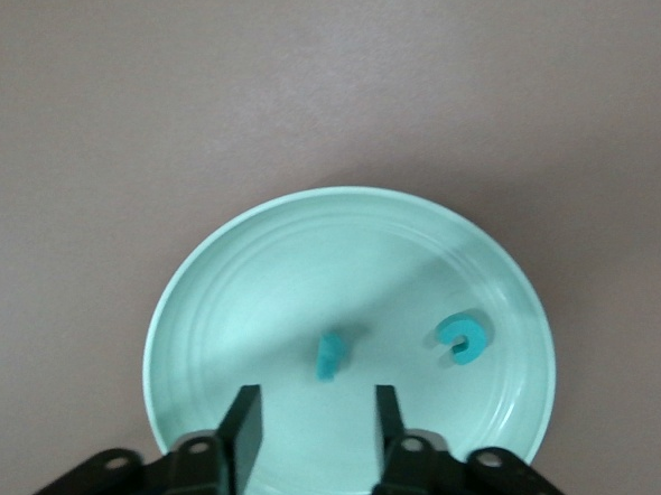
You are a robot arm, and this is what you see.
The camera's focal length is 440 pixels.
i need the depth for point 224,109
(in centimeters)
20.9 cm
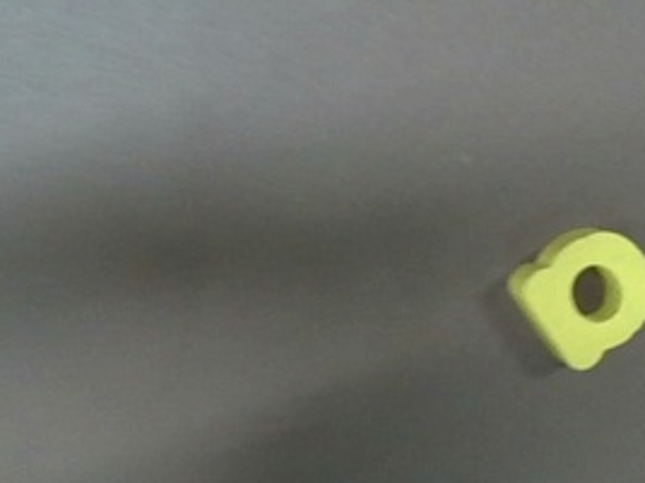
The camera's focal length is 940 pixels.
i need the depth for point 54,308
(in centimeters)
17.2 cm
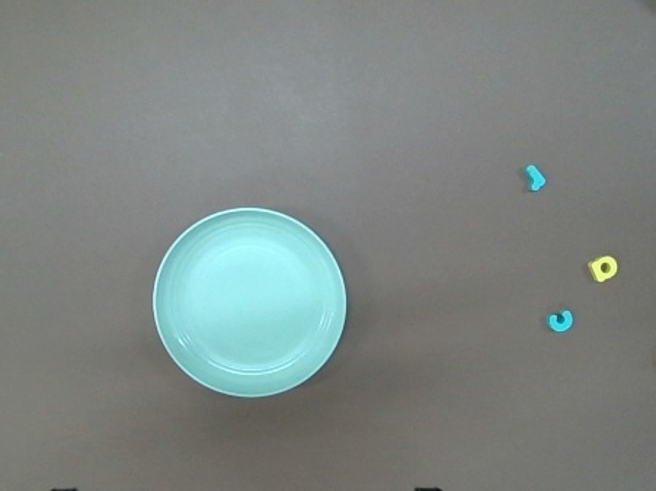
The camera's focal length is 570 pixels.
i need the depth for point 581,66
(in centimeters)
60.1 cm
